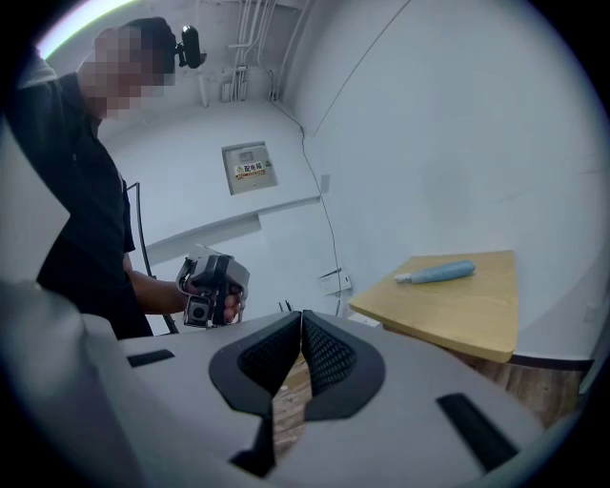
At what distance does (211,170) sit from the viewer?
1.145 m

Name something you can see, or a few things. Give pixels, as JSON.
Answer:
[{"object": "umbrella", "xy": [438, 274]}]

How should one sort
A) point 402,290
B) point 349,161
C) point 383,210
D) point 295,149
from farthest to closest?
point 295,149
point 349,161
point 383,210
point 402,290

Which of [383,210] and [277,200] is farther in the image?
[277,200]

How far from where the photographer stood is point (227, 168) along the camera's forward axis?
1.229 meters

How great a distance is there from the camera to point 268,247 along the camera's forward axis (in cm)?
130.3

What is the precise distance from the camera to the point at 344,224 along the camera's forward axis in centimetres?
139.7

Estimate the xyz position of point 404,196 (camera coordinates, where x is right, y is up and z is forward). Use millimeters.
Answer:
(631, 295, 786)

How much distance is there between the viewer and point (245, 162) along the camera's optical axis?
129.0 centimetres

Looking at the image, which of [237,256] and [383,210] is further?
[237,256]

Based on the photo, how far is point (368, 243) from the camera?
118.8cm

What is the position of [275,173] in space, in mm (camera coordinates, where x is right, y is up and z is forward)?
(-288, 688, 1334)

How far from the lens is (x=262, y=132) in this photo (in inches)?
52.67

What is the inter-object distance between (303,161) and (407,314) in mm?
1568

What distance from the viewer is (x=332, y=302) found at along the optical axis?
142.5cm

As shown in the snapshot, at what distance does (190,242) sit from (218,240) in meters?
0.276

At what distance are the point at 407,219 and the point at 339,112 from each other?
1.025 metres

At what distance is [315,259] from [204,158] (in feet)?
4.935
